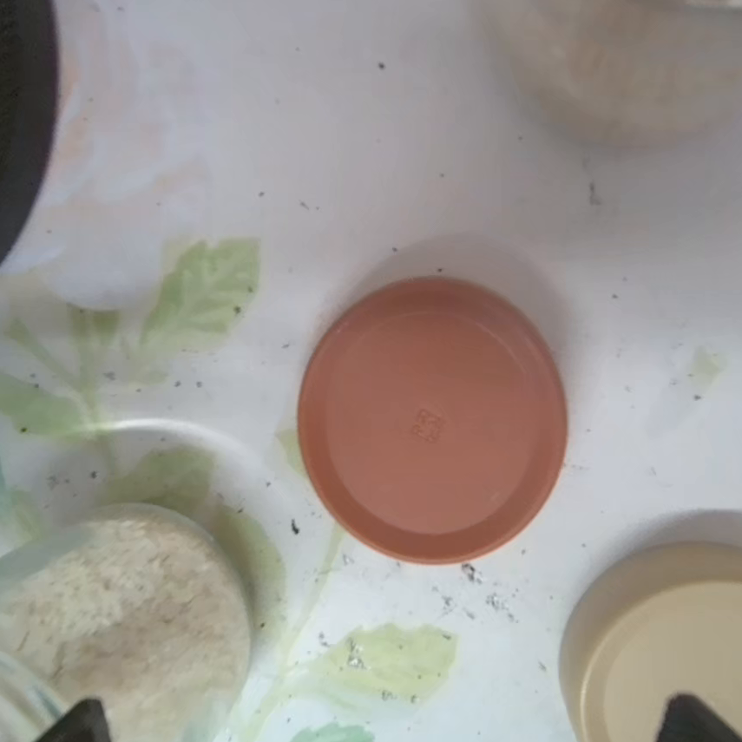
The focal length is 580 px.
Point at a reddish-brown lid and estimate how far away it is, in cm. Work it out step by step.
Location: (430, 415)
Edge pixels: (353, 534), (513, 307)
Span in the image = sqrt((513 - 353)**2 + (534 - 307)**2) = 278 px
True span ~ 8.1 cm
Distance from the camera = focal length * true span / span in the image = 580 * 8.1 / 278 = 16.9 cm
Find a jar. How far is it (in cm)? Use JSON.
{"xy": [107, 613], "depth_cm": 16.0}
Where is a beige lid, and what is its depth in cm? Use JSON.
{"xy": [697, 617], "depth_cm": 16.8}
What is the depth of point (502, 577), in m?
0.20
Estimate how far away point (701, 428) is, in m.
0.18
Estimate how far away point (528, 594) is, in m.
0.20
